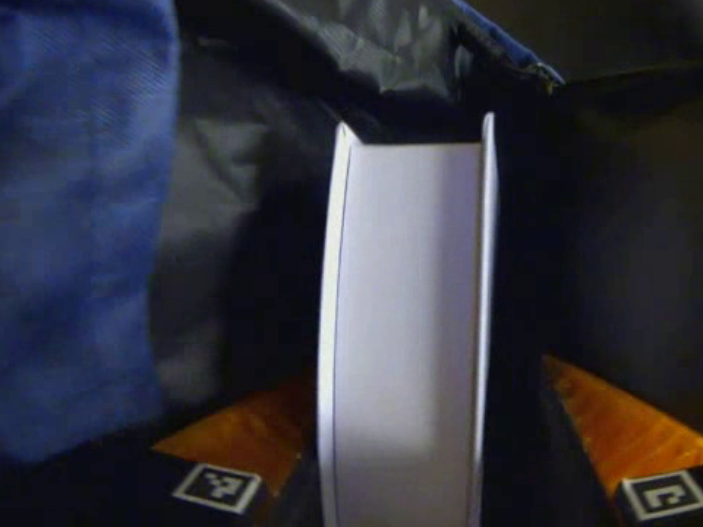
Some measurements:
Estimate depth: the spot at pixel <557, 31>. Use cm. -> 29.3
Need depth of the spot at pixel <239, 463> from the camera. Use cm. -> 9.2
camera to the spot at pixel <359, 485> distance pls
Use cm. -> 9.8
Tell me the distance from the viewpoint to the spot at pixel <349, 511>. Use cm. -> 9.6
For the log: distance between the spot at pixel <396, 318> and the spot at pixel <404, 413>, in cm? -> 2.5
How far is the spot at pixel <404, 413> from me, looking through this camera, in cm? -> 9.9
What distance separates the spot at pixel <349, 511> from the spot at pixel <557, 31>, in cm? -> 37.3
What distance separates the spot at pixel <355, 182> from the spot at pixel <359, 485>, in cm? -> 8.2
